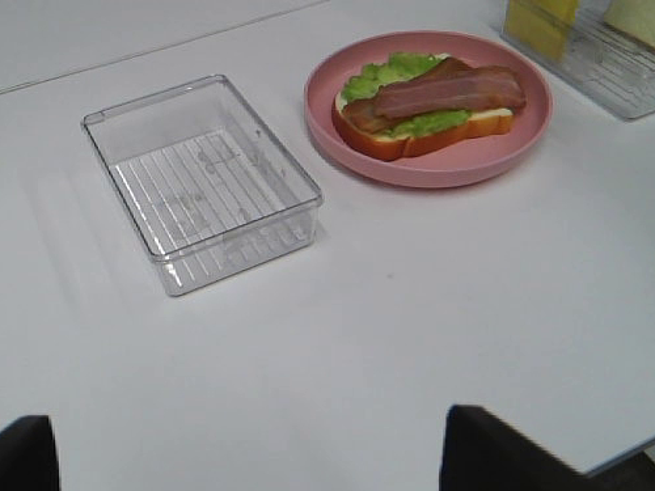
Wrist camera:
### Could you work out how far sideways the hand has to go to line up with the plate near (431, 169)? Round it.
Probably 15 cm to the right.

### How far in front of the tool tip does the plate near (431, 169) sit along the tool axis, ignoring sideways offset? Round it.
40 cm more.

